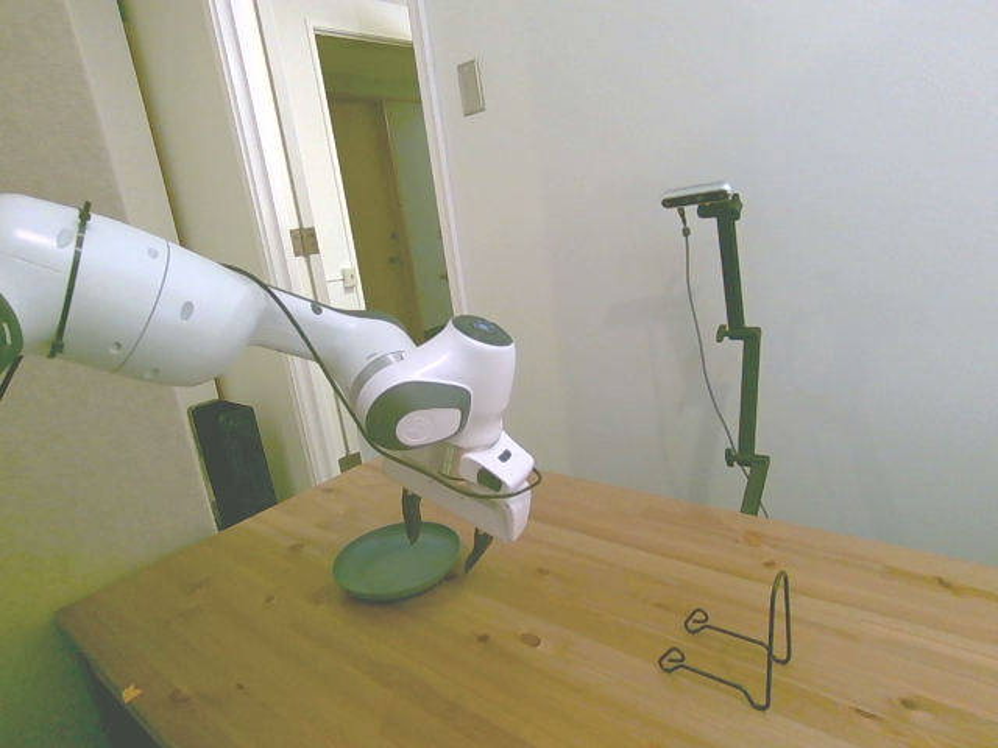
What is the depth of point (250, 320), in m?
0.50
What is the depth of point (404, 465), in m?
0.77
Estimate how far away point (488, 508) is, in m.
0.73
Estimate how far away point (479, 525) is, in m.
0.75
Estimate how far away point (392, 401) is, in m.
0.59
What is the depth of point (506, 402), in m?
0.68
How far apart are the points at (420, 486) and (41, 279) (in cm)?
47.1
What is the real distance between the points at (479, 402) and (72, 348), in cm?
35.8
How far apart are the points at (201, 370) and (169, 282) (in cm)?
7.1
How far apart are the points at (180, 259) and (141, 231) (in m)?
0.03
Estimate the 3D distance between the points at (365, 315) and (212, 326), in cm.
23.7
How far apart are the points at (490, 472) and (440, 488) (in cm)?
9.8
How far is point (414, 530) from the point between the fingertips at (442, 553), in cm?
5.0
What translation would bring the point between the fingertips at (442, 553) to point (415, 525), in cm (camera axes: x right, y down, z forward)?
-3.4, -4.1, -1.3
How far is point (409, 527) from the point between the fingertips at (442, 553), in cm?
5.7
